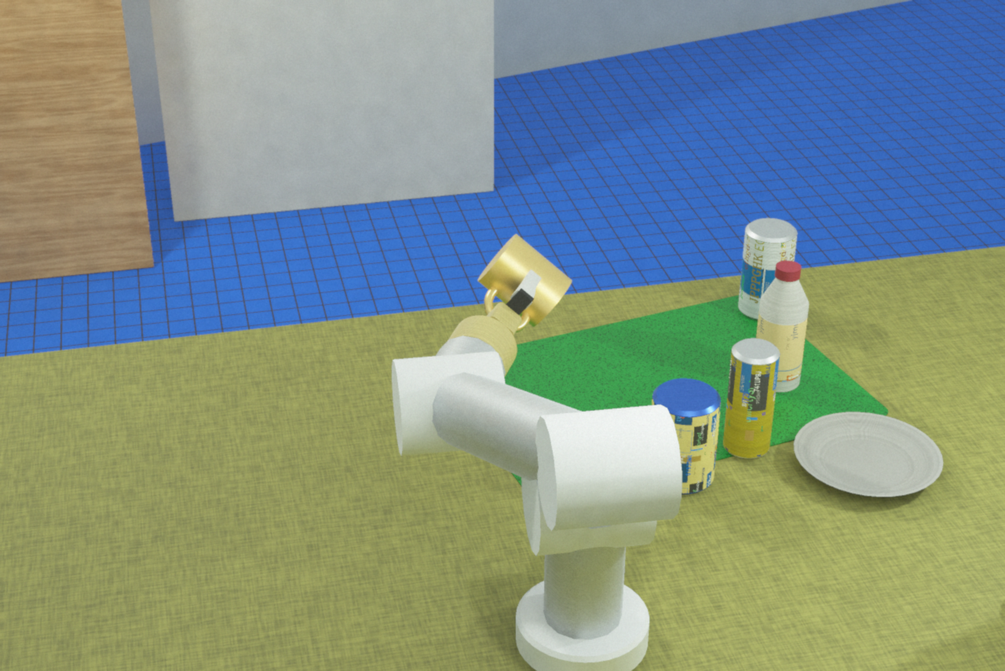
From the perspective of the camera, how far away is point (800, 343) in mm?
1883

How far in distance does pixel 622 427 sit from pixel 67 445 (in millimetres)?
785

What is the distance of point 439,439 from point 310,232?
2.13m

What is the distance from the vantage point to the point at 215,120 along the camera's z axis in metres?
3.57

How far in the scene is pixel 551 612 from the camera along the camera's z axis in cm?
148.2

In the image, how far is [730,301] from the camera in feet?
6.89

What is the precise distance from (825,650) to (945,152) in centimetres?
276.6

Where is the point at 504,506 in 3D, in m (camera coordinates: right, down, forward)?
(0.002, 0.187, 1.712)

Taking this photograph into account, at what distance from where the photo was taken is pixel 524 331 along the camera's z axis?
6.668 ft

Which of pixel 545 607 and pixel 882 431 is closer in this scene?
pixel 545 607

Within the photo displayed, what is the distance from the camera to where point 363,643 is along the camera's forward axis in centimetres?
152.1

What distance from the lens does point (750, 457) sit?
178.1 centimetres

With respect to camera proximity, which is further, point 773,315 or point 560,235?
point 560,235

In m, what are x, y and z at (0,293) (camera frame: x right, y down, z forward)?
(-1.083, -0.091, 3.379)

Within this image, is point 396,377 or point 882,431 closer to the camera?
point 396,377

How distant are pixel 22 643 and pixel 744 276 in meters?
1.01

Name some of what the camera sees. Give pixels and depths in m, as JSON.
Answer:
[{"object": "bottle", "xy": [785, 322], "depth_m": 1.858}, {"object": "can", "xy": [751, 398], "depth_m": 1.740}]

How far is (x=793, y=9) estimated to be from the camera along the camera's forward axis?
485.4 centimetres
